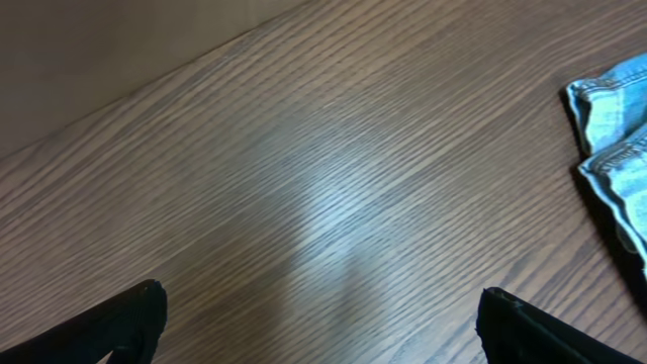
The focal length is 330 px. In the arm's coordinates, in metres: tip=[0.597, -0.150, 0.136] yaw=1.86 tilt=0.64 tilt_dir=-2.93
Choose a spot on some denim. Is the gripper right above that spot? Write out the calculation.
Denim: at (608, 97)
Spot straight below the gripper: (311, 266)
Gap right in the picture ≈ 0.225 m
Gap up in the picture ≈ 0.129 m
Picture right, in the arm's axes = (cos(yaw), sin(yaw)) = (cos(1.86), sin(1.86)) = (-0.285, 0.958)
Picture up, in the arm's axes = (-sin(yaw), cos(yaw)) = (-0.958, -0.285)
Move = gap right × picture right + gap up × picture up = 0.225 × (-0.285, 0.958) + 0.129 × (-0.958, -0.285) = (-0.188, 0.179) m
New position = tip + move = (0.597, -0.150) + (-0.188, 0.179) = (0.409, 0.029) m
Length of the move = √((-0.188)² + 0.179²) = 0.260 m
Lined up (within 0.02 m)? 0.260 ≥ 0.02, so no
